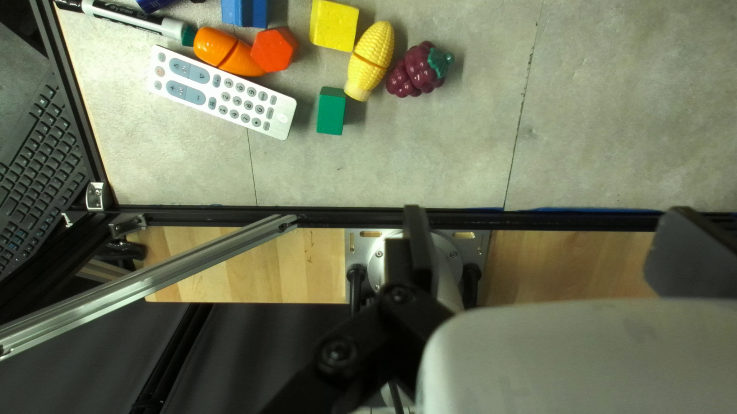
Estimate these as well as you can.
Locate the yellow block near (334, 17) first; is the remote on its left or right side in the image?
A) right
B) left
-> B) left
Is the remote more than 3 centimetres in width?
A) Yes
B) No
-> A) Yes
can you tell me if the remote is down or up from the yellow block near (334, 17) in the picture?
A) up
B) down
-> B) down
